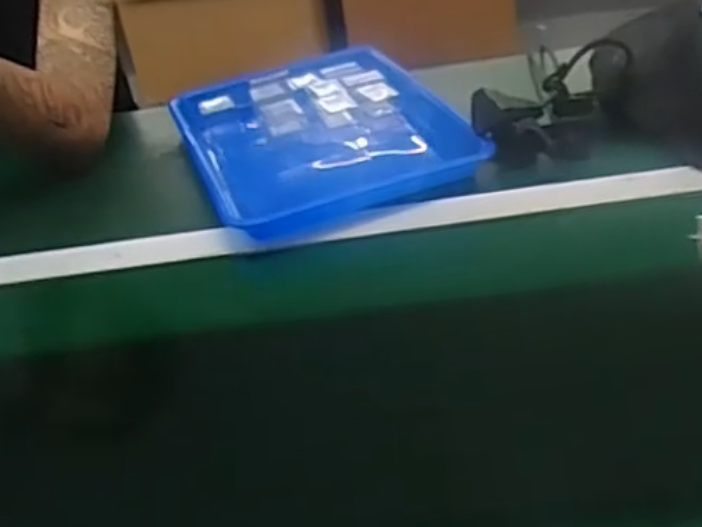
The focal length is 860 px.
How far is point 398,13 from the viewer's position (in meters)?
2.677

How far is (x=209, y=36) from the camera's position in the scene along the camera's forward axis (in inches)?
107.65

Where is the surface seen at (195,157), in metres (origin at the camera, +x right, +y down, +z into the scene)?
(-0.148, -0.101, 0.821)

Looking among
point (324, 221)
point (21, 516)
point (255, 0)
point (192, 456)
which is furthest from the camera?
point (255, 0)

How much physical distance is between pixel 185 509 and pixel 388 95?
0.466m

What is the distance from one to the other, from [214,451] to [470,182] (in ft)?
1.312

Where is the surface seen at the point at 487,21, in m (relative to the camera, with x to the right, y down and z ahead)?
(0.430, -0.763, 2.666)

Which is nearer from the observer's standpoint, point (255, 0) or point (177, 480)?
point (177, 480)

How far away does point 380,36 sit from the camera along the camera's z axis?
2710 millimetres

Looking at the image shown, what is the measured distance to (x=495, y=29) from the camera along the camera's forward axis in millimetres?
2668

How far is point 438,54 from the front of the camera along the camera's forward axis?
8.998ft

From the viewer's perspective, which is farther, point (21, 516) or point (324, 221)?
point (21, 516)

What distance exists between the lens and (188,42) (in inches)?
107.66

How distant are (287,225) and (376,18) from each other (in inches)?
82.47

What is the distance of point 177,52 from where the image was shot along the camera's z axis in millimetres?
2736

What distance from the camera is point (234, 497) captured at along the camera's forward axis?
0.910 meters

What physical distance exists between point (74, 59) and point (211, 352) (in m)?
0.339

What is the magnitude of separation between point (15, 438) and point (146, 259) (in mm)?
244

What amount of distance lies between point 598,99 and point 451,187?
171mm

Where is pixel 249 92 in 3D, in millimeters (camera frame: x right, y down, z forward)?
(-109, -184, 919)

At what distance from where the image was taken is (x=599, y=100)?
80.5cm

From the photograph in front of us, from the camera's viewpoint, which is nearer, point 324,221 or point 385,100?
point 324,221

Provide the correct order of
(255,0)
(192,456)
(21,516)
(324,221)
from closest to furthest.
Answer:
(324,221) < (21,516) < (192,456) < (255,0)
